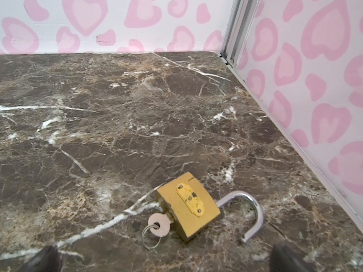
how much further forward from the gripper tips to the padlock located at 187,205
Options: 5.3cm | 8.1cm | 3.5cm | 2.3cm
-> 8.1cm
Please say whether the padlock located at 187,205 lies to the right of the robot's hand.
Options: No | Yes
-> Yes
